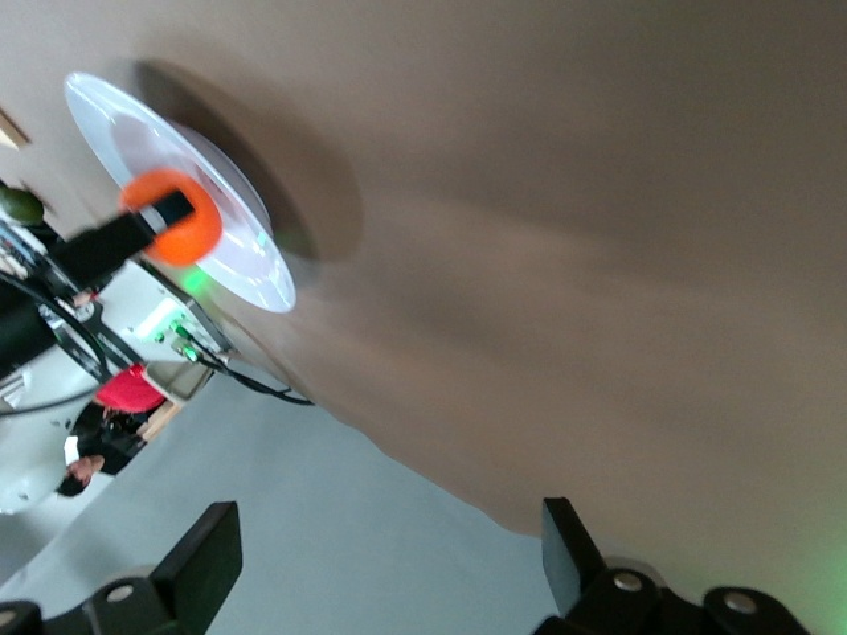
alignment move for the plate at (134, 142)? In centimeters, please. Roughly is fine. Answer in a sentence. You'd go 21 cm left and 17 cm up.
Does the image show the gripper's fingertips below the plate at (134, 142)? Yes.
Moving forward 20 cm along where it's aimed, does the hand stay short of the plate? yes
